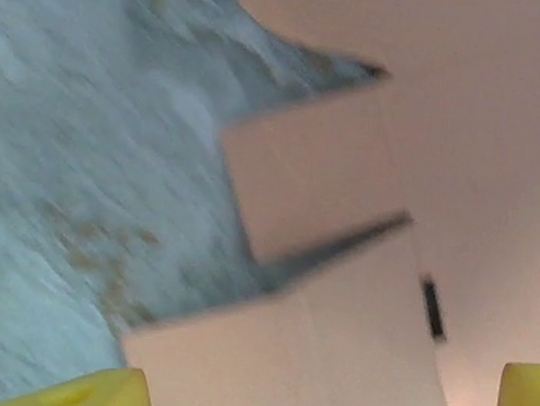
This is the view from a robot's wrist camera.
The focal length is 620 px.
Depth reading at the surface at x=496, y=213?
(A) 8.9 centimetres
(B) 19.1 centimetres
(B) 19.1 centimetres
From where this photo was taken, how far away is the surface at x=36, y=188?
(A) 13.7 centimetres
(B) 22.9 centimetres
(A) 13.7 centimetres
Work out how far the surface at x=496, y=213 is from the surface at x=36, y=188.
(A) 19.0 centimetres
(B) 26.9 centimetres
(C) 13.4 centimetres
(C) 13.4 centimetres
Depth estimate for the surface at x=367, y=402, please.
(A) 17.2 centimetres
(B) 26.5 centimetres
(A) 17.2 centimetres
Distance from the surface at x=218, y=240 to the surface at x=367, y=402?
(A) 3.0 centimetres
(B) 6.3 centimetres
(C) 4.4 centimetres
(B) 6.3 centimetres
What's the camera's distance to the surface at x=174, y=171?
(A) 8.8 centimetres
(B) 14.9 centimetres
(B) 14.9 centimetres
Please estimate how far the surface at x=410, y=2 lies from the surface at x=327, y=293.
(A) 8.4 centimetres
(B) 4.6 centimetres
(A) 8.4 centimetres
